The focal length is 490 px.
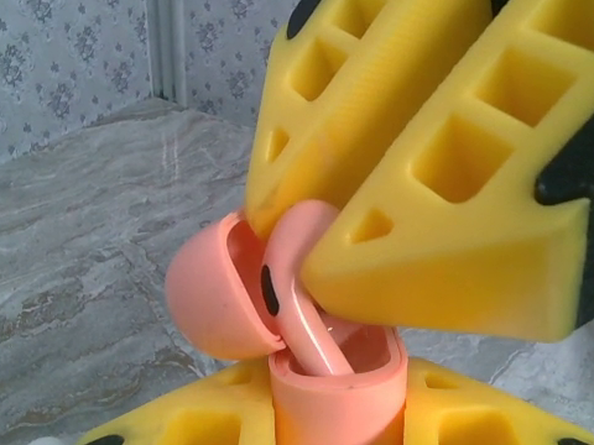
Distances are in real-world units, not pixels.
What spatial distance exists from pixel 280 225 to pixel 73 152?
63.4 centimetres

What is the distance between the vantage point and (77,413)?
35.8 centimetres

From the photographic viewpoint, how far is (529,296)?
0.200ft

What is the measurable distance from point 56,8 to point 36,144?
0.581 ft

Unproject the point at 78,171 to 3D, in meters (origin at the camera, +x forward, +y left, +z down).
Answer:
(0.605, 0.264, -0.063)

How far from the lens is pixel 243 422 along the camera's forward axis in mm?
70

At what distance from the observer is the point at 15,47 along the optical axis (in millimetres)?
592

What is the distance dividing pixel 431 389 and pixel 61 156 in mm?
646

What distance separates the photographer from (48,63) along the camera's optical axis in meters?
0.640

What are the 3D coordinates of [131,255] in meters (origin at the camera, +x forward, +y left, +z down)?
(0.492, 0.162, 0.032)

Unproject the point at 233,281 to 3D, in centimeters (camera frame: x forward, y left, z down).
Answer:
(6.5, 0.8, 0.8)

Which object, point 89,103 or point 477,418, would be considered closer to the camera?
point 477,418

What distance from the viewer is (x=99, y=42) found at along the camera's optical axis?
70.0 centimetres

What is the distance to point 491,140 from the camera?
0.192 feet

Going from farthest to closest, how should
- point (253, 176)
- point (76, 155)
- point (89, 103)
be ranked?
point (89, 103), point (76, 155), point (253, 176)

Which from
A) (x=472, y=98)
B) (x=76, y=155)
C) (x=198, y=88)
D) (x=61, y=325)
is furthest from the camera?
(x=198, y=88)

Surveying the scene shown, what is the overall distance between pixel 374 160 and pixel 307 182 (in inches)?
0.53

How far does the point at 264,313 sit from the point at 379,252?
0.073 feet

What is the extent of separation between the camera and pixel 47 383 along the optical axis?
37.5 centimetres

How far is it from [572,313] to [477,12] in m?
0.052

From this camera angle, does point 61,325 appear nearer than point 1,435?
No

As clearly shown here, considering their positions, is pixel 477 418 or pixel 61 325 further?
pixel 61 325

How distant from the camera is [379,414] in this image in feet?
0.218
